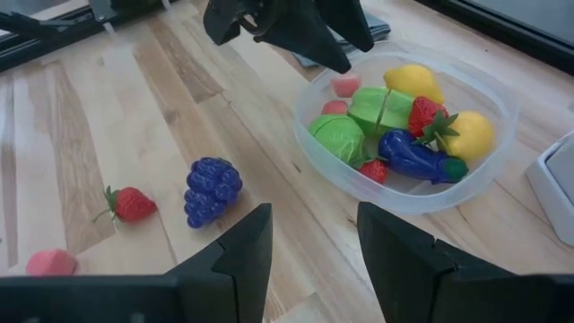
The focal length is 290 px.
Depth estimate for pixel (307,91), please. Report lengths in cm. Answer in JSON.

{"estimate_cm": 28.9}

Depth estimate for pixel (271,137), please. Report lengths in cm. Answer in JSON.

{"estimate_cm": 32.1}

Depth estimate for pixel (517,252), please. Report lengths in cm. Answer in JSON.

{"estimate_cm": 22.4}

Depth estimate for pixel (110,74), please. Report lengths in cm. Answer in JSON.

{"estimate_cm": 43.1}

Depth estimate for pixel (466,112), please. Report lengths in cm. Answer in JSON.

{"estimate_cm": 24.9}

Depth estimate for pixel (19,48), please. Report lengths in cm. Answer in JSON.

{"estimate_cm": 47.1}

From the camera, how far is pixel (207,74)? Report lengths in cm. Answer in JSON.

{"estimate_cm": 40.1}

